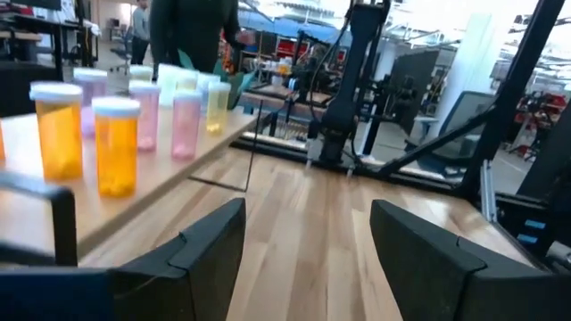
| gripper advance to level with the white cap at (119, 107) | 7.2 centimeters |
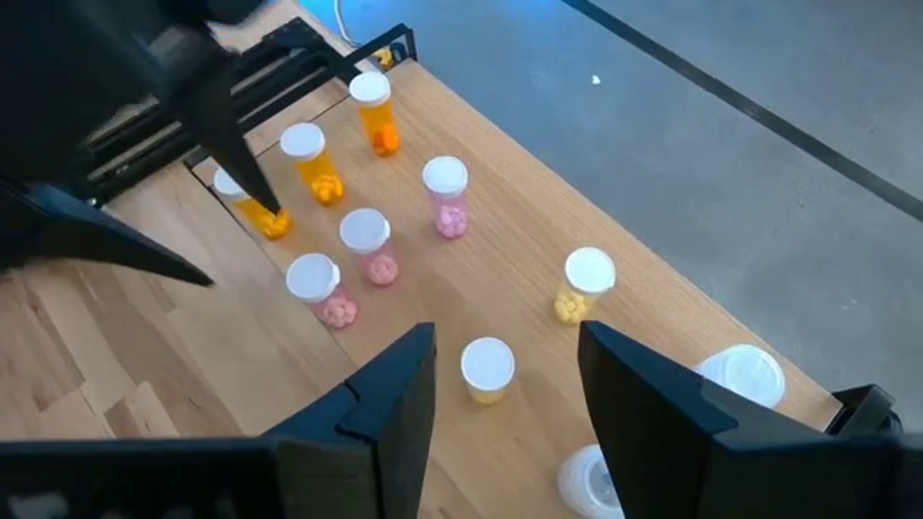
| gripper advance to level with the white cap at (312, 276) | 13.7 centimeters |
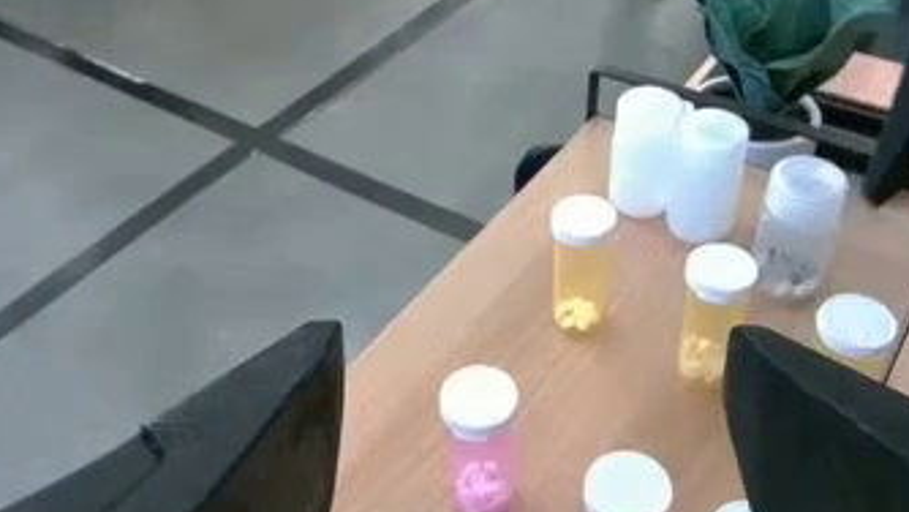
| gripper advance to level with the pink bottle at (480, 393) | 16.1 centimeters |
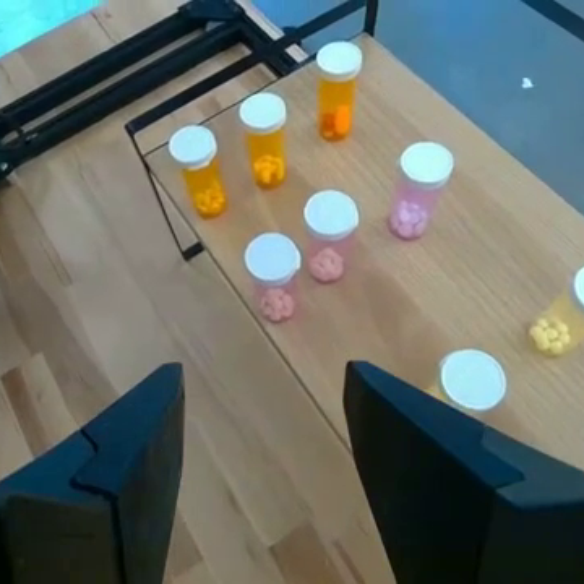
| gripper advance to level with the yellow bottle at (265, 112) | 22.4 centimeters |
